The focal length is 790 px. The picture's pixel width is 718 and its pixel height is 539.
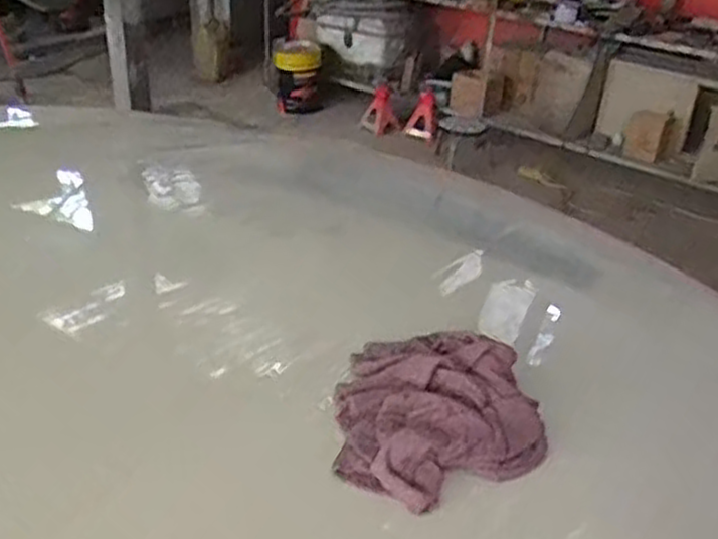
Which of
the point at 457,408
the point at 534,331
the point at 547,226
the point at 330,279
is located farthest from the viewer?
the point at 534,331

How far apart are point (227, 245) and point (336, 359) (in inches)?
10.84

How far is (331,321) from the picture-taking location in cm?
135.8

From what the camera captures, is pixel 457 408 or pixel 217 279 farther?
pixel 217 279

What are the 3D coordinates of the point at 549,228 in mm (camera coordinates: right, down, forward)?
(280, -60, 1155)

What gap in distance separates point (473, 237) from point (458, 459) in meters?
0.660

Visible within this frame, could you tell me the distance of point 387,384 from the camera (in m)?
0.638

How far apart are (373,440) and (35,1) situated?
8.142 ft

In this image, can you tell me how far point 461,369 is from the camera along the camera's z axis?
0.643 m

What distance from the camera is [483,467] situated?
58.1 centimetres

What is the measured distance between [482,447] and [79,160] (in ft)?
3.258

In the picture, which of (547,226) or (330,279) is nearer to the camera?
(547,226)

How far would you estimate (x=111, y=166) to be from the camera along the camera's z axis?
133.9 cm

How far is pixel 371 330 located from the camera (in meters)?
1.352

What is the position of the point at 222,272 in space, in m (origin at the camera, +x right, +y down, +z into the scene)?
(-0.239, 0.005, 1.384)

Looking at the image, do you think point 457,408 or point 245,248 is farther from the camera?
point 245,248

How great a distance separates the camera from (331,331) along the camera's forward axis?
4.495 feet

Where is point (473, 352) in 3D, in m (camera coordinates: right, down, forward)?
(0.097, 0.071, 0.666)

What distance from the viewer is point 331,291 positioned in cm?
132.4

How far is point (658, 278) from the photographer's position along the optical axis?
3.661ft

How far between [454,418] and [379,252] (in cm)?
67.7

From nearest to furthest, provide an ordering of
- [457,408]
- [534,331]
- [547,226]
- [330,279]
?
[457,408] → [547,226] → [330,279] → [534,331]
